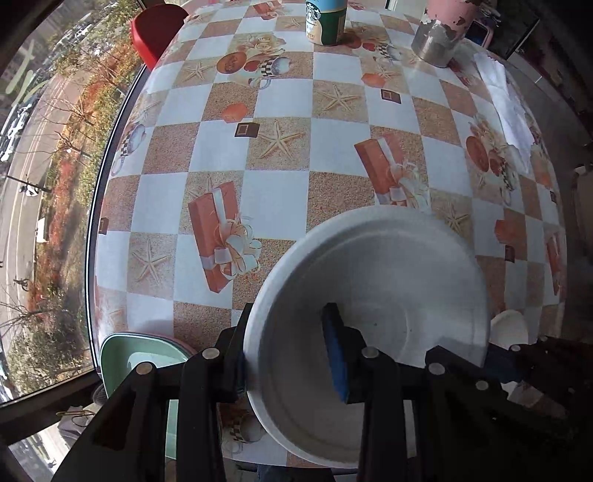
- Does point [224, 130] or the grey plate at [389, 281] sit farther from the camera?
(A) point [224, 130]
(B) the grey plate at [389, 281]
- (A) point [224, 130]
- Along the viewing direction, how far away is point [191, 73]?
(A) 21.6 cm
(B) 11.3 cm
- (A) 21.6 cm
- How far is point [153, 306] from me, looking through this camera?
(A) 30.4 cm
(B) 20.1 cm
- (B) 20.1 cm
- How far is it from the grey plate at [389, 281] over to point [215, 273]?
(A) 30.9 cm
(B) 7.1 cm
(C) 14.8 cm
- (C) 14.8 cm
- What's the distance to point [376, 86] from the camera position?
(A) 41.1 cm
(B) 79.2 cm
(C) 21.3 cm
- (C) 21.3 cm
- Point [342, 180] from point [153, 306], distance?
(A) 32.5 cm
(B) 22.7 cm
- (B) 22.7 cm
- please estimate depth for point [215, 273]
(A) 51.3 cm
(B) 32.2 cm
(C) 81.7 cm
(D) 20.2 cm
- (D) 20.2 cm
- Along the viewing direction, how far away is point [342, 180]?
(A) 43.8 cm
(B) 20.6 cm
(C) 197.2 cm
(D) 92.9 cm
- (B) 20.6 cm
